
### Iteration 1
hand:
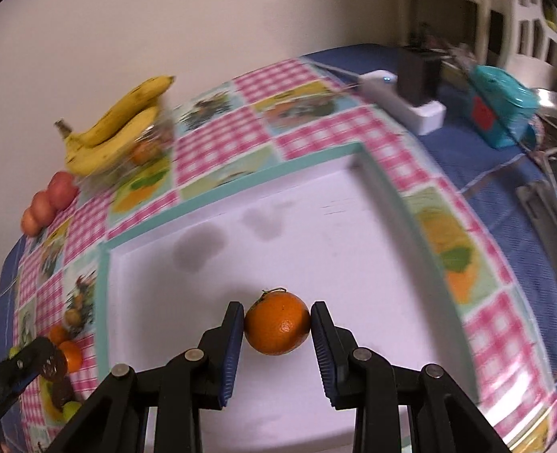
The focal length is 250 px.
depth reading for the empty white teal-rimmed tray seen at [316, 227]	8.0 inches.

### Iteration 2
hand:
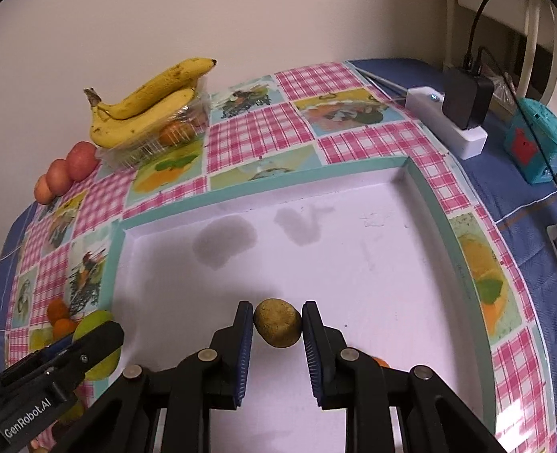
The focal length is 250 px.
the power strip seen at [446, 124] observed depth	8.4 inches.
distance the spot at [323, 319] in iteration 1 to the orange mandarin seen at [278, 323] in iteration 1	1.0 inches.

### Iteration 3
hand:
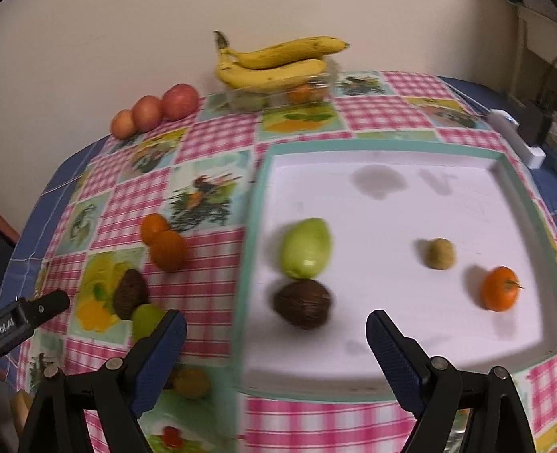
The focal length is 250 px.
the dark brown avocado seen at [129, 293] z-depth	7.4 inches.

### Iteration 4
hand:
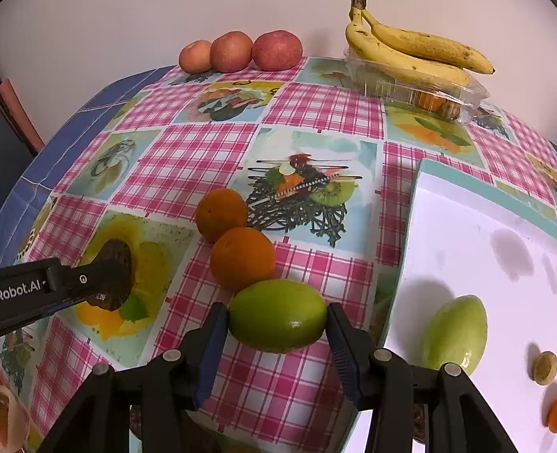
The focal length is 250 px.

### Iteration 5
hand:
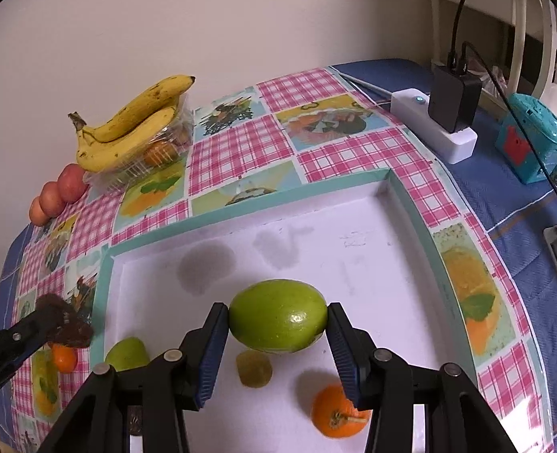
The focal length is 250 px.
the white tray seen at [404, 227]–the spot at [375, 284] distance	2.1 inches.
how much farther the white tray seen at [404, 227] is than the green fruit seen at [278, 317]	3.0 inches.
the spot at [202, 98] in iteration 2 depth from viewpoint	11.6 inches.
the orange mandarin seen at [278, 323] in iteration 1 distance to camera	4.4 inches.
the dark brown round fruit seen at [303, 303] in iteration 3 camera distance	6.0 inches.
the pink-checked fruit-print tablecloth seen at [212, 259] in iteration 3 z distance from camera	8.8 inches.
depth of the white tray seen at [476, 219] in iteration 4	6.1 inches.
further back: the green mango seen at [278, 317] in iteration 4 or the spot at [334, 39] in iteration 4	The spot at [334, 39] in iteration 4.
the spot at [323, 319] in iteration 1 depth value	3.8 inches.
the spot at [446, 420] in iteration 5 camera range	1.6 inches.
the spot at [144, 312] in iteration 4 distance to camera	5.7 inches.
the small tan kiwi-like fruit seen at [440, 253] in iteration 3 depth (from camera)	6.3 inches.
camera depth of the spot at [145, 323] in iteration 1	7.7 inches.
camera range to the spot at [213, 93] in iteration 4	11.6 inches.
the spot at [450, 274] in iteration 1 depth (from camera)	6.2 inches.
